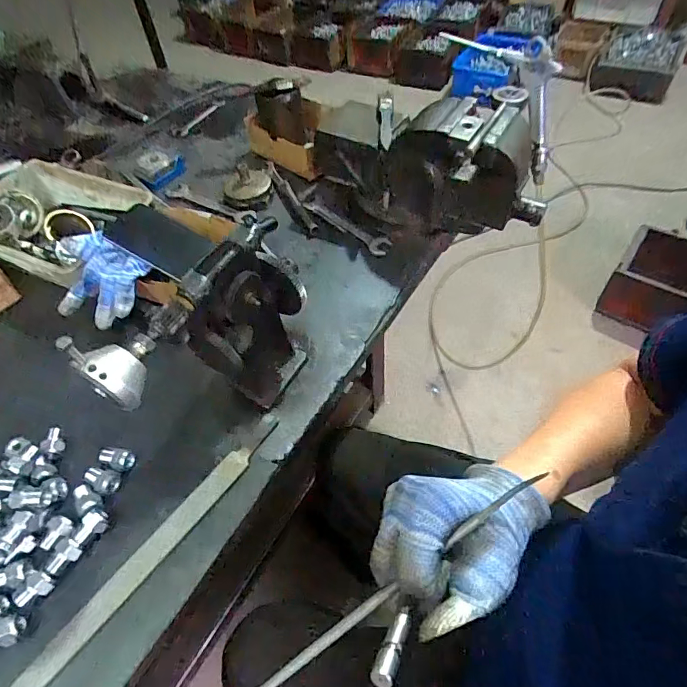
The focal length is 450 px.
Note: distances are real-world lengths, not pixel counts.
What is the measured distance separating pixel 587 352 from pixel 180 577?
115.7cm

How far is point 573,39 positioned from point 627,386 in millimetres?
2478

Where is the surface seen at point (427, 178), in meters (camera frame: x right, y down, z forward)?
(0.112, -0.219, 0.600)

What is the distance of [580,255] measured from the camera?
1510mm

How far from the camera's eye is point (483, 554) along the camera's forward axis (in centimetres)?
23.5

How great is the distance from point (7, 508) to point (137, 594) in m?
0.144

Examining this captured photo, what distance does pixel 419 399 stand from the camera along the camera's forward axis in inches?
45.61

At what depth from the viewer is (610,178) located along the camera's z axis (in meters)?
1.946

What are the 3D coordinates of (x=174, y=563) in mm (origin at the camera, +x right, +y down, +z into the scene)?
(-153, 199, 403)

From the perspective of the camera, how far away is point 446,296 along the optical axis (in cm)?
127.2

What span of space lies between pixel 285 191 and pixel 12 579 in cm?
58.6

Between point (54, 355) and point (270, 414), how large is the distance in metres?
0.282

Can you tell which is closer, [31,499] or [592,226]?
[31,499]

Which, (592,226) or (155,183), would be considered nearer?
(155,183)

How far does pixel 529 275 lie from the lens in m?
1.349

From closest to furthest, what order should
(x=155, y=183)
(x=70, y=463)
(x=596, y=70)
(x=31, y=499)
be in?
(x=31, y=499)
(x=70, y=463)
(x=155, y=183)
(x=596, y=70)

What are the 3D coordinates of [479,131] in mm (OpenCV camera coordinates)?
(162, -251, 537)

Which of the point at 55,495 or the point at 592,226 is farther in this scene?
the point at 592,226

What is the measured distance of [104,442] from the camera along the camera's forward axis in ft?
1.607

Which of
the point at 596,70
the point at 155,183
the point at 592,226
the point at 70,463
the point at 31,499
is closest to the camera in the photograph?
the point at 31,499

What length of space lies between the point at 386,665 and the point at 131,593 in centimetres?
27.7

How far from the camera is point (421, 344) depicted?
3.950 ft

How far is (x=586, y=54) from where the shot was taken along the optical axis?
6.345 ft
